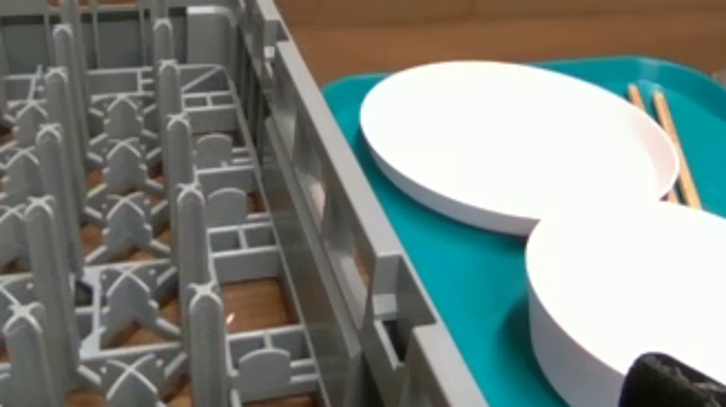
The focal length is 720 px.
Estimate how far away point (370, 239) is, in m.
0.221
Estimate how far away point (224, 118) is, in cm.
44.5
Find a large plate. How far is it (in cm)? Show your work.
Location: (521, 144)
Opposite edges: (370, 149), (676, 149)
Span in the image = 676 − 370 = 306 px
Physical span ≈ 18.0 cm
Depth = focal length × physical span ÷ span in the image = 720 × 18.0 ÷ 306 = 42.4 cm
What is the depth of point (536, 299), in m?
0.280
